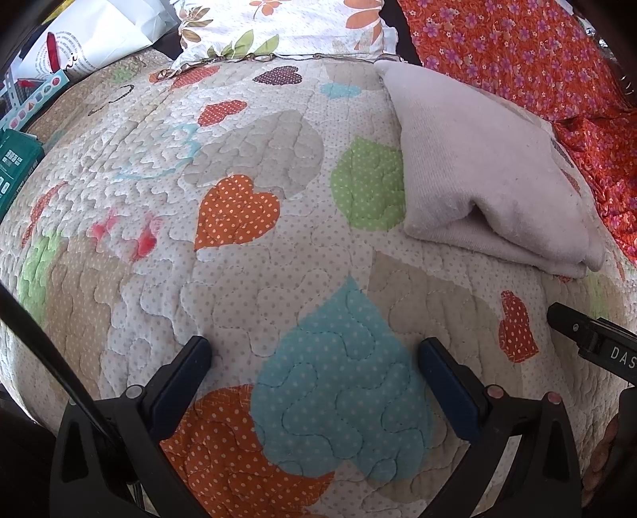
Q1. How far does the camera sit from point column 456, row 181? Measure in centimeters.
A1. ~10.1 cm

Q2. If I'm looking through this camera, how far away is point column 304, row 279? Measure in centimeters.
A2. ~12.1 cm

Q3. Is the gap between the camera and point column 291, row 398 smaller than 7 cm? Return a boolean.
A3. False

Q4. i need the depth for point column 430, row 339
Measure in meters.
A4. ~0.098 m

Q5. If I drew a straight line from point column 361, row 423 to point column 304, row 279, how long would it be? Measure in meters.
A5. ~0.074 m

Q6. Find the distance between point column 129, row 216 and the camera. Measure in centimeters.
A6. ~13.9 cm

